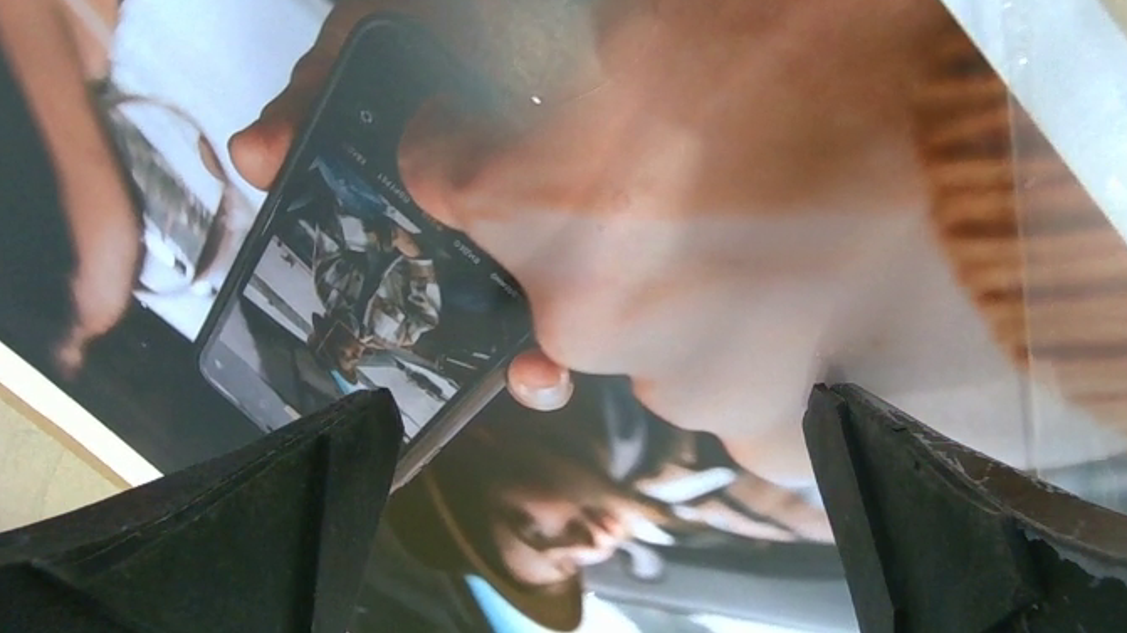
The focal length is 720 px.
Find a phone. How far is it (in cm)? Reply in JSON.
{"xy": [365, 303], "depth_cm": 17.7}
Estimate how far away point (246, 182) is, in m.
0.169
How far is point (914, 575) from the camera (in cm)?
10.4
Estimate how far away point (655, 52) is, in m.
0.128
